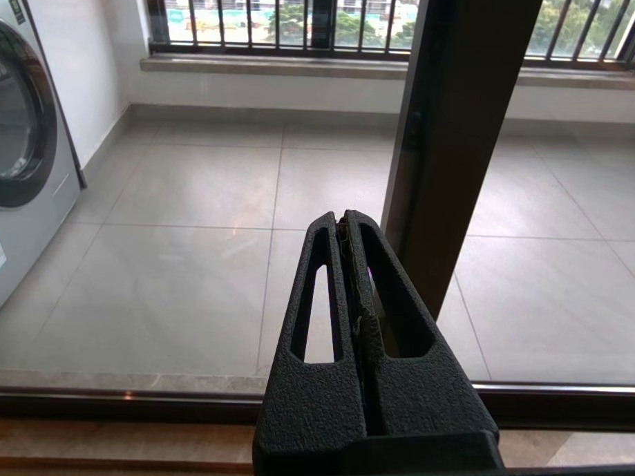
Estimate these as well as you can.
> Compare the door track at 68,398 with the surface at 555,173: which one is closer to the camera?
The door track at 68,398.
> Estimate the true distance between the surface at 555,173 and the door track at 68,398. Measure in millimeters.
1963 millimeters.
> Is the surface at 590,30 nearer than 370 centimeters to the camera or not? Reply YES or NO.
YES.
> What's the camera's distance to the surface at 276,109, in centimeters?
217.7 centimeters.
